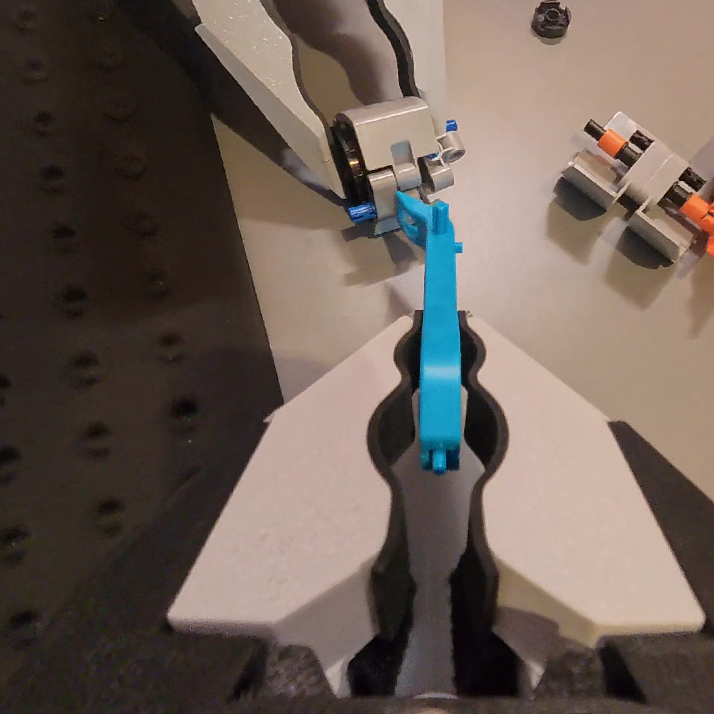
[INFO] camera range to the surface at column 375, row 344 (meters): 0.116
[INFO] the surface at column 440, row 590 distance from viewpoint (meters): 0.164
[INFO] depth of the surface at column 52, row 273 (meters): 0.180
